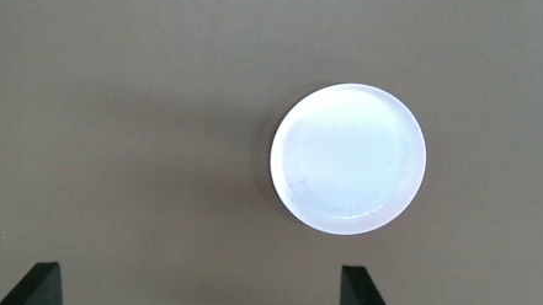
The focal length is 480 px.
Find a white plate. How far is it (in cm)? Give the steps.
Location: (347, 158)
Opposite edges: (271, 159), (425, 159)
Span in the image = 425 - 271 = 154 px
Actual span ≈ 18.3 cm
Distance = focal length * actual span / span in the image = 480 * 18.3 / 154 = 57.0 cm
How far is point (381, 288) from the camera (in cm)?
60.8
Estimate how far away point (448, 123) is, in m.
0.578
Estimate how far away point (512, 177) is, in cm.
58.7
